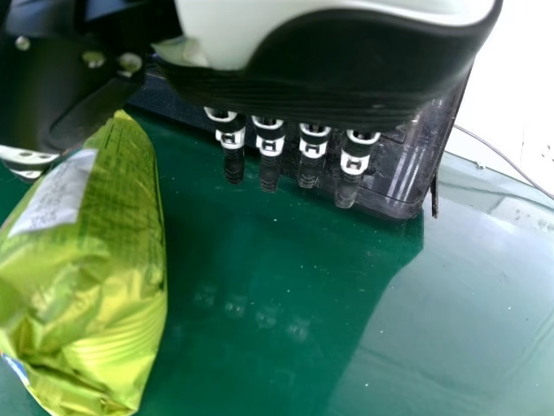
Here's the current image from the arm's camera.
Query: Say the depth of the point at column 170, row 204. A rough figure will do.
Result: around 19 centimeters
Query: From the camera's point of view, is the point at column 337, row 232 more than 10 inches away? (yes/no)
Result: no
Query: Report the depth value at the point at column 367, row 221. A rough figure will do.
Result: around 23 centimeters
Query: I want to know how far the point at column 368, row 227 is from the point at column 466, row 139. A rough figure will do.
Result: around 49 centimeters
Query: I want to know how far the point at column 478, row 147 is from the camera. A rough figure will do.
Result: around 56 centimeters
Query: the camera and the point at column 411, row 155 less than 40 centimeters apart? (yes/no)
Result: yes
